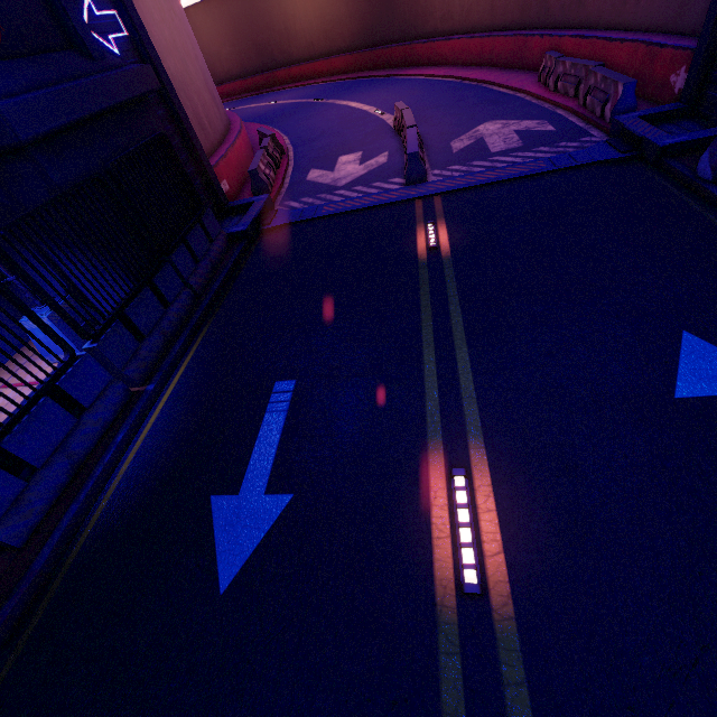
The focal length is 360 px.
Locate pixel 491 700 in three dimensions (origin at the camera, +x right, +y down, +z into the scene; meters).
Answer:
(1.02, 2.63, 2.75)

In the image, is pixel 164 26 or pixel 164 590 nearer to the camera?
pixel 164 590

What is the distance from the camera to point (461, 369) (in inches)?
202

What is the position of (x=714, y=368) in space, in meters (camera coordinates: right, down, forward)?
(4.21, 0.11, 4.24)

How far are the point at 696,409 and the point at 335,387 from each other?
14.2ft

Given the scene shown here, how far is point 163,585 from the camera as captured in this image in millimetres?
3955

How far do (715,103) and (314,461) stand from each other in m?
11.7

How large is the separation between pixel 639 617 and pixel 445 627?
1.54 m

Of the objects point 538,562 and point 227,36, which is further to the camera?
point 227,36

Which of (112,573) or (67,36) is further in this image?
(67,36)

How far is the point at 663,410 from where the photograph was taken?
4.02 meters

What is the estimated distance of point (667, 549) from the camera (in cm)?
315

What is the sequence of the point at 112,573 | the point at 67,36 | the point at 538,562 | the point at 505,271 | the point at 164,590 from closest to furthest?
the point at 538,562 < the point at 164,590 < the point at 112,573 < the point at 505,271 < the point at 67,36

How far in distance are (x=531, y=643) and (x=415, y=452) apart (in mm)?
2007

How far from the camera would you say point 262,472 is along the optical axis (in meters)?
4.68

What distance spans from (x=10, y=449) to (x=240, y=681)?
397 centimetres

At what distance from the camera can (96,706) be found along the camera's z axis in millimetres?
3316

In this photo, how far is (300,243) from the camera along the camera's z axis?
9.29m

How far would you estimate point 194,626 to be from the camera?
359 centimetres

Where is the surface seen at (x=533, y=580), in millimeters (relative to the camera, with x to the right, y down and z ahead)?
(1572, 1994, 3215)

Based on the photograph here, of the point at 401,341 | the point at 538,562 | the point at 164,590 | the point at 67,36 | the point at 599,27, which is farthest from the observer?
the point at 599,27

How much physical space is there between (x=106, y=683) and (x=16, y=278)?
22.5ft

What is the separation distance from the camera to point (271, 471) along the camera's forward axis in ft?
15.3
